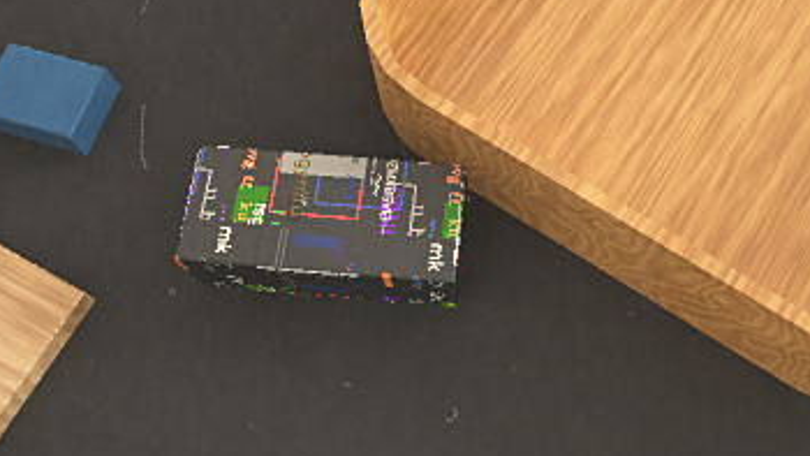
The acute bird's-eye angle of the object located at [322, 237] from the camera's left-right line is 7°.
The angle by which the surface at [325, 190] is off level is 0°.
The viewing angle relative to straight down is 21°.
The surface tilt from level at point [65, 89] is 0°.
